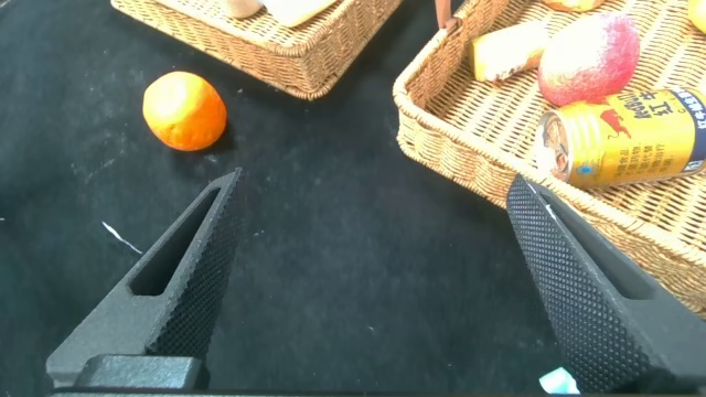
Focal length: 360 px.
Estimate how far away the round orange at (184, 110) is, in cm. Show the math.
Physical span ≈ 7.0 cm
Edges: (158, 137), (210, 85)
Span in pixels = √((210 − 158)² + (137 − 85)²) = 74 px
Distance from the camera = focal length × physical span / span in pixels = 360 × 7.0 / 74 = 34.1 cm
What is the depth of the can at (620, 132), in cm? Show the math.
Physical span ≈ 6.3 cm
Edges: (616, 93), (626, 182)
Span in pixels = √((626 − 616)² + (182 − 93)²) = 90 px
Distance from the camera = focal length × physical span / span in pixels = 360 × 6.3 / 90 = 25.2 cm
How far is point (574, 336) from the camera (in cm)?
8.4
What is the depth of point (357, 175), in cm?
33.4
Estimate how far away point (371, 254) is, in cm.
30.1
